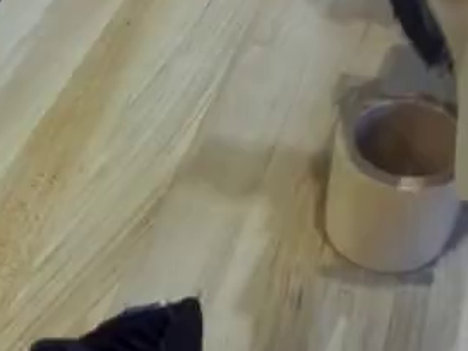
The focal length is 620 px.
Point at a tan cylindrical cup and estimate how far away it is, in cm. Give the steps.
Pixel: (393, 204)
Edges: (392, 98), (392, 271)
Size in pixels = 271 - 98 = 173 px
Real size: about 7.6 cm
Depth = focal length * real size / size in pixels = 620 * 7.6 / 173 = 27.2 cm
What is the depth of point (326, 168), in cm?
32.6
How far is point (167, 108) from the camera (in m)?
0.361
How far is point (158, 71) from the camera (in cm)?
38.1
